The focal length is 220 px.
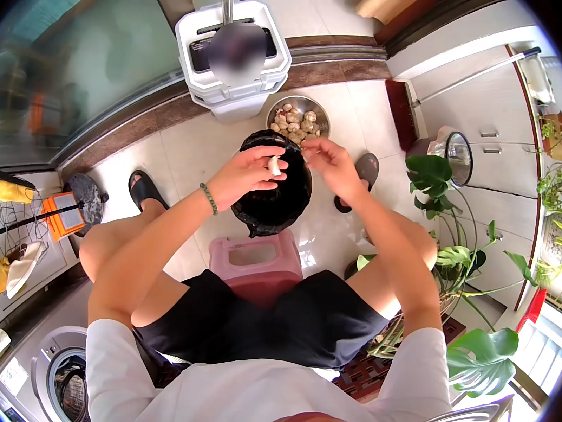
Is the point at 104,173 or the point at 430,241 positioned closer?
the point at 430,241

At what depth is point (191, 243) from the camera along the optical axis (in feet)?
2.560

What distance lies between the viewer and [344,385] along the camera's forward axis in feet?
1.912

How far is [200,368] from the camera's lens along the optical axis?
0.253 m

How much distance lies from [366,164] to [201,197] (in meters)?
0.703

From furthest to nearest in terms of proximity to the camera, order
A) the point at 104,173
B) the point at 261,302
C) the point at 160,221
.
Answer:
the point at 104,173 > the point at 261,302 > the point at 160,221

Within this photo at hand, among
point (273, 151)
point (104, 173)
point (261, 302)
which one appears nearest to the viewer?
point (273, 151)

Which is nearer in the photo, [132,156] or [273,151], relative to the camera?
[273,151]

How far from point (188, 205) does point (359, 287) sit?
370 millimetres

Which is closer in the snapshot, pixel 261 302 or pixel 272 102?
pixel 261 302

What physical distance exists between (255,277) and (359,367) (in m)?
0.583

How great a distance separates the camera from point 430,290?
11.43 inches

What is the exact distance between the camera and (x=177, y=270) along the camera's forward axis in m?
0.792

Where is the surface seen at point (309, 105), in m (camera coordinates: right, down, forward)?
(0.120, -0.421, 0.787)

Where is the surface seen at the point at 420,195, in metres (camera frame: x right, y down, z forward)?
(0.723, -0.084, 0.945)

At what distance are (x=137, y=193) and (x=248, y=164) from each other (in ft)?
1.935

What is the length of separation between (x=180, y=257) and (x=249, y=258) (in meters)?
0.332

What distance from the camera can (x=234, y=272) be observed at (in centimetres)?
58.7

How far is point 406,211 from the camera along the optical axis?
96.7cm

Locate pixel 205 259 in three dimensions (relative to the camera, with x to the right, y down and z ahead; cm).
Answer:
(-29.8, 19.4, 80.9)

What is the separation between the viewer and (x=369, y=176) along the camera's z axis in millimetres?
807

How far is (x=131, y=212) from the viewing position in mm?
690

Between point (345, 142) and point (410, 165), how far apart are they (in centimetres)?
28.8
